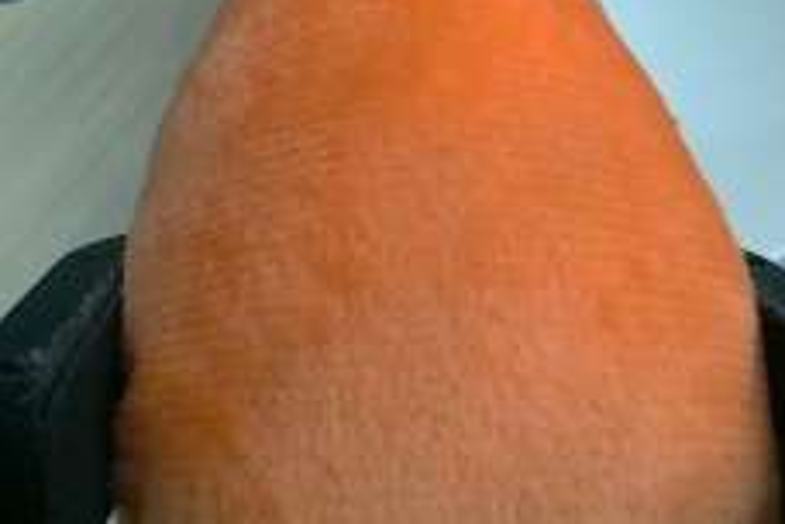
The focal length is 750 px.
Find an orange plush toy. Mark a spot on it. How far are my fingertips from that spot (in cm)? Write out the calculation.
Where the fingertips would meet: pixel (404, 284), depth ≈ 11.4 cm
Orange plush toy: pixel (445, 422), depth ≈ 5.9 cm
Ahead = object depth - fingertip depth = 5.9 - 11.4 = -5.5 cm
Right of the fingertips ≈ -0.1 cm
Down from the fingertips ≈ 0.7 cm
Straight-line distance = sqrt(ahead^2 + right^2 + down^2) = sqrt((-5.5)^2 + (-0.1)^2 + 0.7^2) = 5.5 cm
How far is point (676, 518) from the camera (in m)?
0.060
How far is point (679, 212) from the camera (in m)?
0.069
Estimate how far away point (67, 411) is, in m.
0.069
